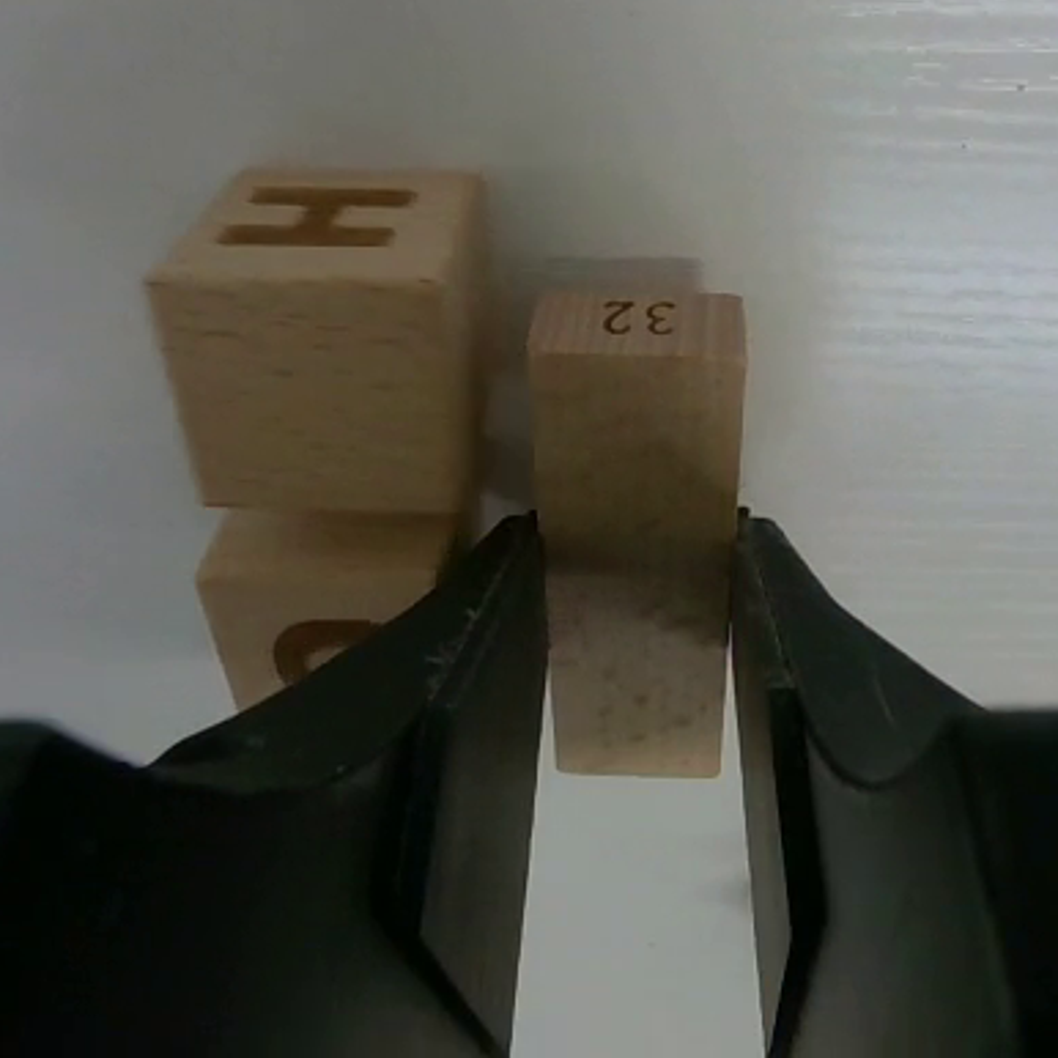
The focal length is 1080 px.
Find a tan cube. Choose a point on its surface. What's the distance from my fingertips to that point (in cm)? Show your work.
Where the fingertips would meet: pixel (638, 535), depth ≈ 14.9 cm
Tan cube: pixel (322, 297), depth ≈ 10.6 cm
Ahead = object depth - fingertip depth = 10.6 - 14.9 = -4.3 cm
Right of the fingertips ≈ -2.9 cm
Down from the fingertips ≈ -2.9 cm
Total distance = √(ahead² + right² + down²) = √((-4.3)² + (-2.9)² + (-2.9)²) = 5.9 cm
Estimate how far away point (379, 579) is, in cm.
12.6
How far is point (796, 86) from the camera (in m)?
0.12
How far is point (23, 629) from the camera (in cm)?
17.0
